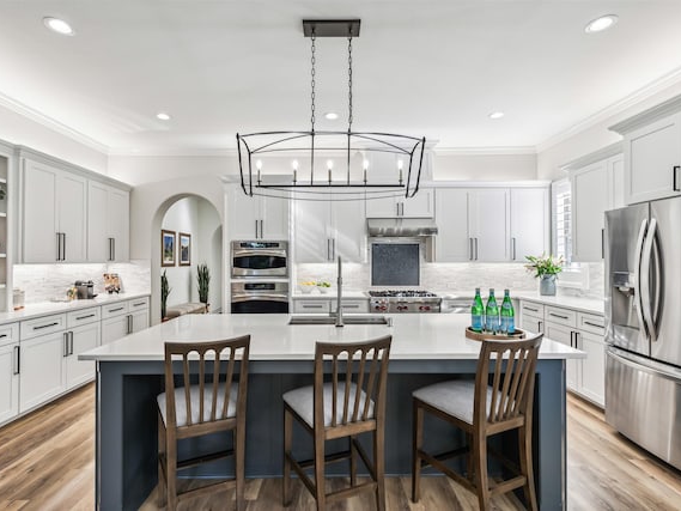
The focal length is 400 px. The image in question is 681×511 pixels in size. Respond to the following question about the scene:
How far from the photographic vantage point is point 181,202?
7611mm

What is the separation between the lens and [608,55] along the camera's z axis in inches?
121

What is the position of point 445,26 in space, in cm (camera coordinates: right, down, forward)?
(70, -152, 268)

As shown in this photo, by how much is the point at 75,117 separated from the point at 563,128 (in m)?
5.56

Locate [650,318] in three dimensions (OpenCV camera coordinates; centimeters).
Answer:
(204, 42, 269)

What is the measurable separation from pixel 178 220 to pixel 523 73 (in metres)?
6.12

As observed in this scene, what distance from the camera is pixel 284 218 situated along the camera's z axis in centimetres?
506

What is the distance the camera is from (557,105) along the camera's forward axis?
4.10m

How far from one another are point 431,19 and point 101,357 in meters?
2.77

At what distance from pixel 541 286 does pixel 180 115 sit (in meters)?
4.59

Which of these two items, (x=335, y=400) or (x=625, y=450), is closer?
(x=335, y=400)

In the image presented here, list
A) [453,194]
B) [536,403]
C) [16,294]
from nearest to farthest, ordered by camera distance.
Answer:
[536,403]
[16,294]
[453,194]

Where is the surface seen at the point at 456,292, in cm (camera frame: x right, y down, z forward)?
(156, 50, 542)

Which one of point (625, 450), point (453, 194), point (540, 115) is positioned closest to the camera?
point (625, 450)

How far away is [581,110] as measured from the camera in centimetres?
425

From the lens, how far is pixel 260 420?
242 centimetres

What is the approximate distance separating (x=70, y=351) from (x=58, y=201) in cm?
152

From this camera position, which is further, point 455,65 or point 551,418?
point 455,65

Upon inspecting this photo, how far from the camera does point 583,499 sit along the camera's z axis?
234cm

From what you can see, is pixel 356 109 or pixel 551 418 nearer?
pixel 551 418

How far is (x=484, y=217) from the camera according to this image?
5.29 m

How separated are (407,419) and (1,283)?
358 cm

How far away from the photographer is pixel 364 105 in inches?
158
